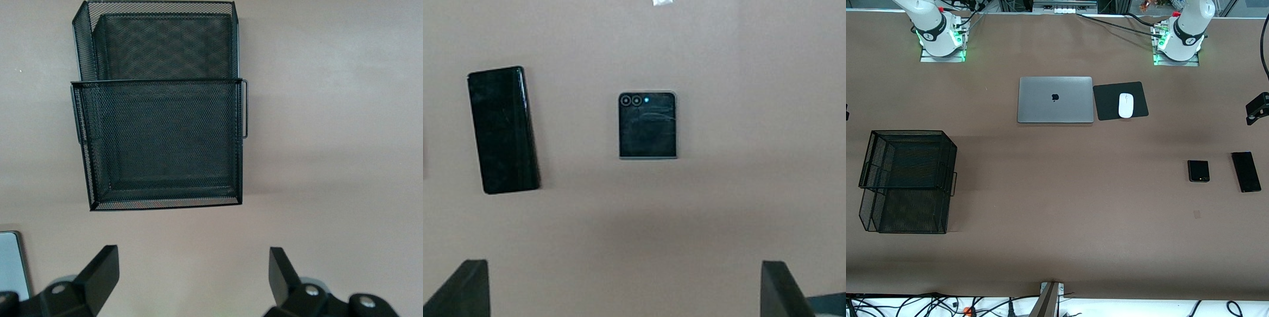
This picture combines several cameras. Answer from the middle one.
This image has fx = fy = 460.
How wide does the black phone at [648, 123] measure? Use a full sentence.
Answer:
For the black phone at [648, 123], the width is 6.9 centimetres.
What's the z-distance of the black phone at [648, 123] from the camera? Use a full sentence.
Answer:
From the lens, the black phone at [648, 123] is about 56.7 centimetres away.
In three-dimensional space, how far apart are the black phone at [648, 123] and the slab at [504, 128]? Use a full sentence.
Answer:
In the real scene, the black phone at [648, 123] and the slab at [504, 128] are separated by 18.1 centimetres, point to point.
